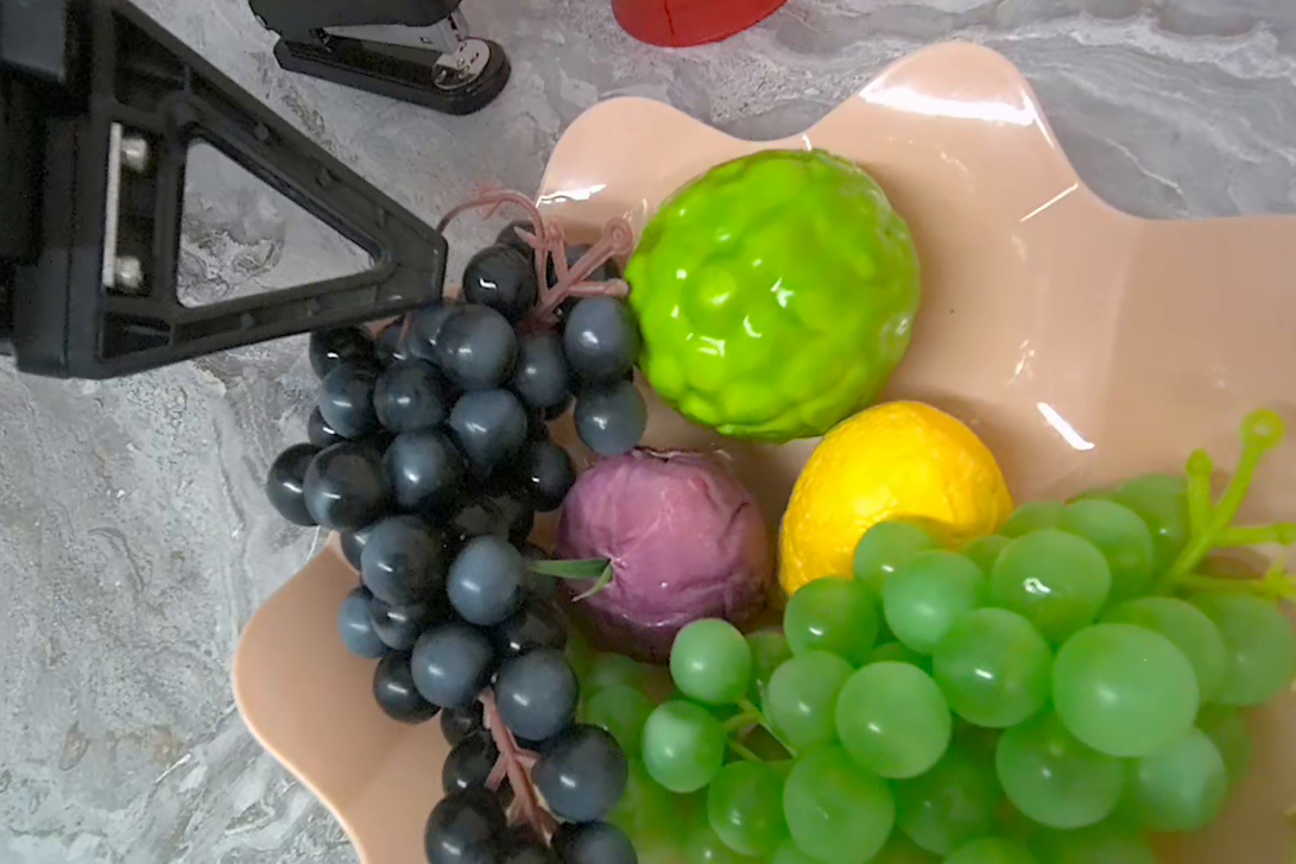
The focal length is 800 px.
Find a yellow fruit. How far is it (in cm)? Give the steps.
Location: (885, 480)
Edge pixels: (783, 516), (991, 451)
Span in pixels = √((991 − 783)² + (516 − 451)²) = 218 px
Real span ≈ 4.8 cm
Depth = focal length × real span ÷ span in pixels = 800 × 4.8 ÷ 218 = 17.6 cm
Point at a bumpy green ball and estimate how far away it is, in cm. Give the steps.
Location: (776, 292)
Edge pixels: (638, 321), (918, 270)
Span in pixels = √((918 − 638)² + (321 − 270)²) = 285 px
Real span ≈ 6.7 cm
Depth = focal length × real span ÷ span in pixels = 800 × 6.7 ÷ 285 = 18.8 cm
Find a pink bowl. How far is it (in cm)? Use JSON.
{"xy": [1097, 245], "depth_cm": 19.0}
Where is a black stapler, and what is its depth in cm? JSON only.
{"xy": [386, 17], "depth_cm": 34.6}
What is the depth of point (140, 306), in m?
0.157
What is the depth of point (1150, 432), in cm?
18.3
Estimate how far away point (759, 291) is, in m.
0.178
